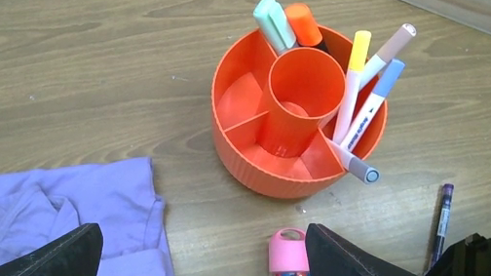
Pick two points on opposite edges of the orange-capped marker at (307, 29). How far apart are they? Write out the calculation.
Physical size ≈ 2.0 cm
Endpoints: (295, 35), (317, 25)
Apparent size = √((317 - 295)² + (35 - 25)²) = 24 px
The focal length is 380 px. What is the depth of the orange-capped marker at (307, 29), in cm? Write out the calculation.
Distance from the camera = focal length · physical size / apparent size = 380 · 2.0 / 24 = 31.7 cm
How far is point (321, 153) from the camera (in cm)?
33.0
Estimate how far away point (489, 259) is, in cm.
27.6
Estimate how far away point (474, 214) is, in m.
0.40
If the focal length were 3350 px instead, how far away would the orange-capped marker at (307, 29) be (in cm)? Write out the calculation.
Distance from the camera = focal length · physical size / apparent size = 3350 · 2.0 / 24 = 279.2 cm
